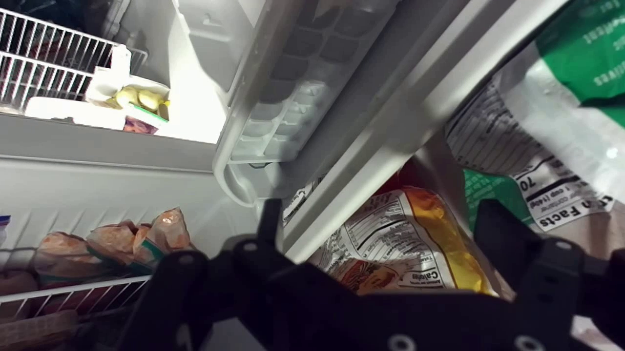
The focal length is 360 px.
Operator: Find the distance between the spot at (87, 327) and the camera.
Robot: 0.62m
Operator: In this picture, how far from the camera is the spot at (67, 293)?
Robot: 0.54m
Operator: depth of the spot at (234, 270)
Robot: 0.11m
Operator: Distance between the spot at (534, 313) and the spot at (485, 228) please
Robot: 0.08m
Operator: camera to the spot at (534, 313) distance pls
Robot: 0.08m
